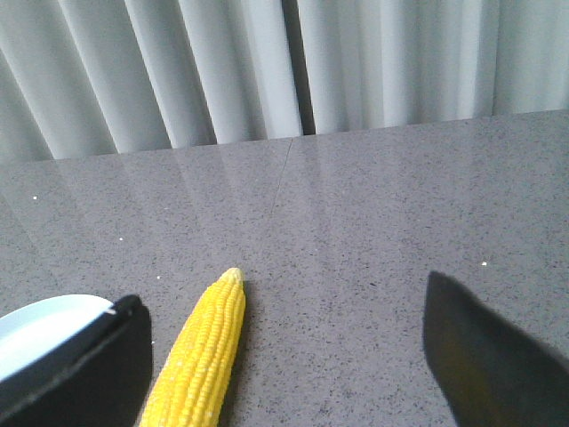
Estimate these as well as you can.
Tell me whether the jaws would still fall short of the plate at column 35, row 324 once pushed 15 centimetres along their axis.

Yes

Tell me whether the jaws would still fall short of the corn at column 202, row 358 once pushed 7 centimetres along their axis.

Yes

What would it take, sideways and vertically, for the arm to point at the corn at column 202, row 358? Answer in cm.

left 6.3 and down 15.0

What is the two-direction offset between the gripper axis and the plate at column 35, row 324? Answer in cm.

left 25.1 and down 19.7

